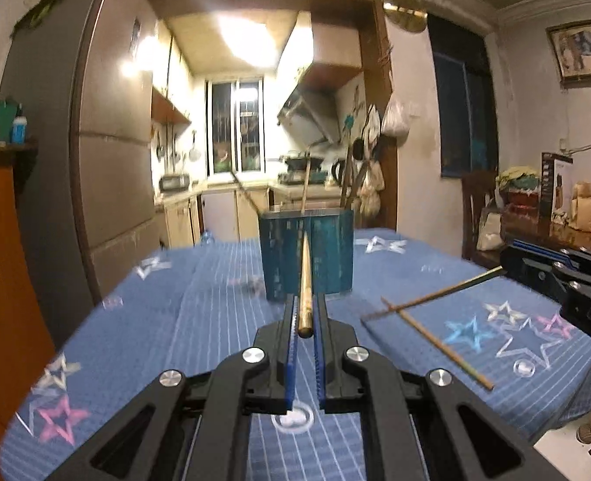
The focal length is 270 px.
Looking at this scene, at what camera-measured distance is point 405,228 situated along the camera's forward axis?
1537 mm

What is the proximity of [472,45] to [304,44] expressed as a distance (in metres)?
1.465

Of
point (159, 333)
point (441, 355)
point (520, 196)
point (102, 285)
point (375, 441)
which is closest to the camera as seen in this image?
point (375, 441)

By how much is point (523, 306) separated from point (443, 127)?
1625mm

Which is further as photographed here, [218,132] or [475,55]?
[218,132]

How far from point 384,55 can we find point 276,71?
229.0 centimetres

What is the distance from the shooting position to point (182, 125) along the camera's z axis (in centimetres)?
303.1

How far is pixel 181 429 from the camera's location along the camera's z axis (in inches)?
2.24

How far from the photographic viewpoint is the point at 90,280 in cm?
63.9

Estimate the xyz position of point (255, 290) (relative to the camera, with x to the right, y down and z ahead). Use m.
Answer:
(-0.070, 0.088, 0.459)

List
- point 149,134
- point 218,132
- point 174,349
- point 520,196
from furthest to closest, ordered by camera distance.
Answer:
point 218,132 → point 520,196 → point 149,134 → point 174,349

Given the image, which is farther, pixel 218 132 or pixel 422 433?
pixel 218 132

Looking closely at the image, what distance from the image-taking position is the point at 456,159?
5.274ft

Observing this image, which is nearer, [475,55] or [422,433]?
[422,433]

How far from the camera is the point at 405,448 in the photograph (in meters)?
0.043

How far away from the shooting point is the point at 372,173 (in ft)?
4.992

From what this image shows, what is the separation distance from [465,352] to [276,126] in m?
3.526

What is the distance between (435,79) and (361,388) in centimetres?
192.9

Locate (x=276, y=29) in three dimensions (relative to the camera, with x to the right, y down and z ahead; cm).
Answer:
(-20.5, -198.0, 193.4)

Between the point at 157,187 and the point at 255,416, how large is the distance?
3091 millimetres

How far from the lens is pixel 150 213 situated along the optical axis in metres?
1.085

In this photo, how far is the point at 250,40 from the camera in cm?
213.8

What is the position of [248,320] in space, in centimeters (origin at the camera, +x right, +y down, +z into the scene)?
(-6.7, 11.3, 36.5)
